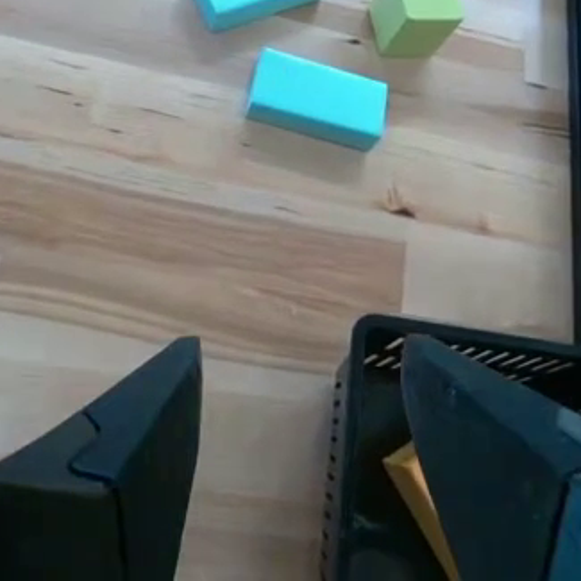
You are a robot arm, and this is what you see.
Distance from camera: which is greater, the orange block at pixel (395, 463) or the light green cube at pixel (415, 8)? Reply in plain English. Comparing the light green cube at pixel (415, 8) and the orange block at pixel (395, 463), the more distant object is the light green cube.
